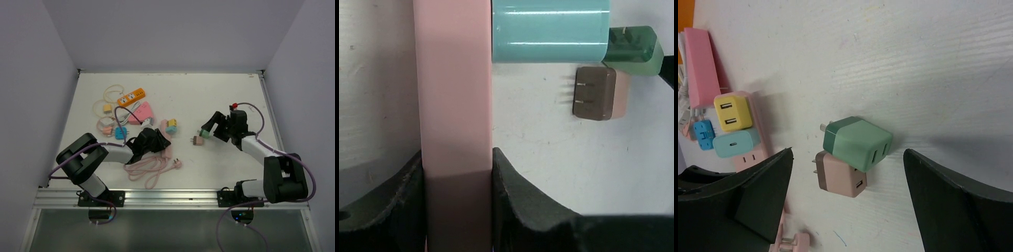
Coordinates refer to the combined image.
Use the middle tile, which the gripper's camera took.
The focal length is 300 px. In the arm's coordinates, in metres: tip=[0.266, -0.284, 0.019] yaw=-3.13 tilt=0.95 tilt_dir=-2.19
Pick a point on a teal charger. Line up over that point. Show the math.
Teal charger: at (549, 24)
Where the gripper would land: (445, 147)
Gap right in the picture ≈ 0.007 m
Gap up in the picture ≈ 0.058 m
Picture right, in the arm's axes = (cos(yaw), sin(yaw)) = (cos(-3.13), sin(-3.13)) = (-1.000, -0.012)
Picture up, in the arm's axes = (-sin(yaw), cos(yaw)) = (0.012, -1.000)
Move = gap right × picture right + gap up × picture up = 0.007 × (-1.000, -0.012) + 0.058 × (0.012, -1.000) = (-0.006, -0.058) m
Target = tip + move = (0.266, -0.284) + (-0.006, -0.058) = (0.260, -0.342) m
Distance to move = √((-0.006)² + (-0.058)²) = 0.058 m
Lined up before moving (within 0.02 m)? 0.058 ≥ 0.02, so no
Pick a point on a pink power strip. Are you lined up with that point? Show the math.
Pink power strip: at (454, 32)
Where the gripper would land: (445, 147)
Gap right in the picture ≈ -0.025 m (measured in the arm's xy plane; from this camera angle, the point appears right of the landing spot)
Gap up in the picture ≈ 0.054 m
Picture right, in the arm's axes = (cos(yaw), sin(yaw)) = (cos(-3.13), sin(-3.13)) = (-1.000, -0.012)
Picture up, in the arm's axes = (-sin(yaw), cos(yaw)) = (0.012, -1.000)
Move = gap right × picture right + gap up × picture up = -0.025 × (-1.000, -0.012) + 0.054 × (0.012, -1.000) = (0.026, -0.054) m
Target = tip + move = (0.266, -0.284) + (0.026, -0.054) = (0.292, -0.338) m
Distance to move = √(0.026² + (-0.054)²) = 0.060 m
Lined up (within 0.02 m)? 0.060 ≥ 0.02, so no
